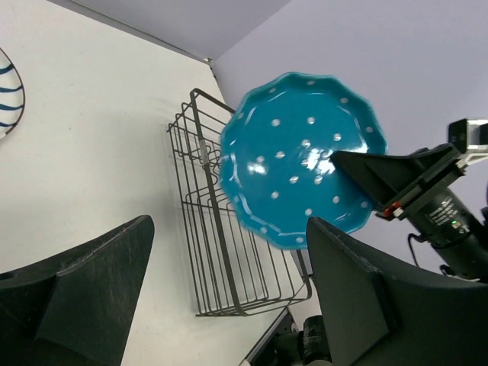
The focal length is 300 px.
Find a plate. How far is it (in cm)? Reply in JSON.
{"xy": [280, 179], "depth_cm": 33.5}
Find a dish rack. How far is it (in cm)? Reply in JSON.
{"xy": [245, 277], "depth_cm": 61.8}
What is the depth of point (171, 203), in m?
0.54
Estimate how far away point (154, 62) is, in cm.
67.2
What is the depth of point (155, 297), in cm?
43.5
